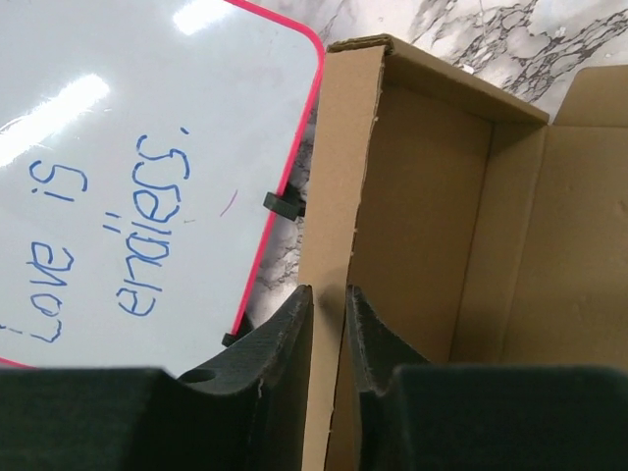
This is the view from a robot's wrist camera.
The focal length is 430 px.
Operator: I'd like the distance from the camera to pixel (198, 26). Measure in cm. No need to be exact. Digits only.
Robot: 32
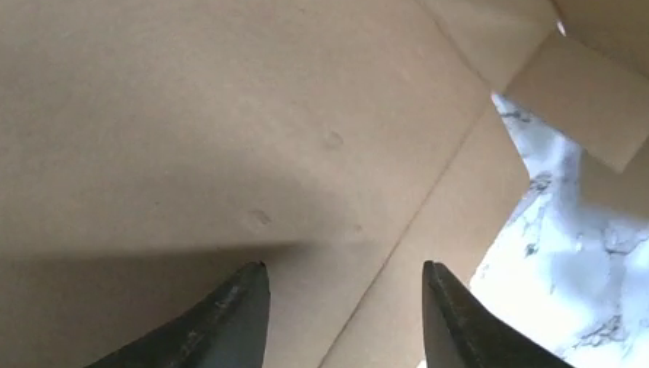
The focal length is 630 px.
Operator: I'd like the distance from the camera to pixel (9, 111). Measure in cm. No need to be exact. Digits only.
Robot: 12
